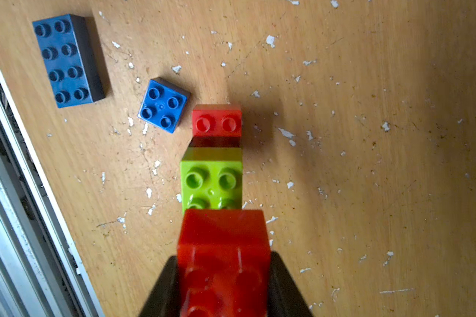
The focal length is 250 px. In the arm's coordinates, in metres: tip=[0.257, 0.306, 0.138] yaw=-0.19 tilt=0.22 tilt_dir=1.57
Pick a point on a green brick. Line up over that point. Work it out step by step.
Green brick: at (211, 175)
Going straight down, the gripper lands at: (216, 268)
Error right in the image ~ -0.004 m
Error up in the image ~ 0.021 m
Image right, in the arm's axes = (cos(yaw), sin(yaw)) = (cos(-0.19), sin(-0.19)) = (0.982, -0.189)
Image up, in the arm's axes = (-sin(yaw), cos(yaw)) = (0.189, 0.982)
Move = error right * image right + error up * image up = -0.004 * (0.982, -0.189) + 0.021 * (0.189, 0.982) = (0.000, 0.021) m
New position = tip + move = (0.257, 0.306) + (0.000, 0.021) = (0.257, 0.327) m
Distance to move = sqrt(0.000**2 + 0.021**2) = 0.021 m
Lined up to begin with (within 0.02 m)? 0.021 >= 0.02, so no
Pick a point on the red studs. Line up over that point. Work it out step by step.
Red studs: at (216, 124)
Going straight down, the gripper lands at: (216, 268)
Error right in the image ~ -0.003 m
Error up in the image ~ 0.036 m
Image right, in the arm's axes = (cos(yaw), sin(yaw)) = (cos(-0.19), sin(-0.19)) = (0.982, -0.189)
Image up, in the arm's axes = (-sin(yaw), cos(yaw)) = (0.189, 0.982)
Move = error right * image right + error up * image up = -0.003 * (0.982, -0.189) + 0.036 * (0.189, 0.982) = (0.004, 0.036) m
New position = tip + move = (0.257, 0.306) + (0.004, 0.036) = (0.261, 0.342) m
Distance to move = sqrt(0.004**2 + 0.036**2) = 0.036 m
Lined up to begin with (within 0.02 m)? 0.036 >= 0.02, so no
